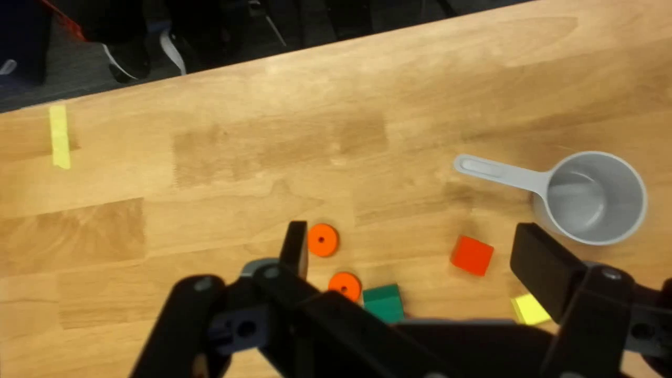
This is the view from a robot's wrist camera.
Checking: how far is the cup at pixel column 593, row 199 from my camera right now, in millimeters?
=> 403 mm
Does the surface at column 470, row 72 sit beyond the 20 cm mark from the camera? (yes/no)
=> Yes
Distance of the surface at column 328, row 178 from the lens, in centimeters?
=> 45.4 cm
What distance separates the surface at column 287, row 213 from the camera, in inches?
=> 18.1 in
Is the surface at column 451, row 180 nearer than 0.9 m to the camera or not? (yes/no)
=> Yes
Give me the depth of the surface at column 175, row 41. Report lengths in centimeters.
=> 123.1 cm
